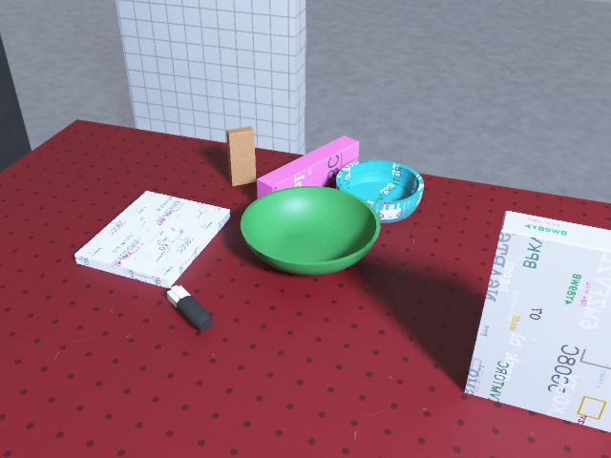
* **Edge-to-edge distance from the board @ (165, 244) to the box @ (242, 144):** 4.7 centimetres
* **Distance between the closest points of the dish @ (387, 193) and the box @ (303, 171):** 1.3 centimetres
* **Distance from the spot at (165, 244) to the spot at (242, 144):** 12.2 centimetres
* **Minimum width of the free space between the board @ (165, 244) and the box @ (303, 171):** 2.8 centimetres
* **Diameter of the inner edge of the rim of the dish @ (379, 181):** 6.9 centimetres
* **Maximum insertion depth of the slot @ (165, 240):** 0.5 centimetres
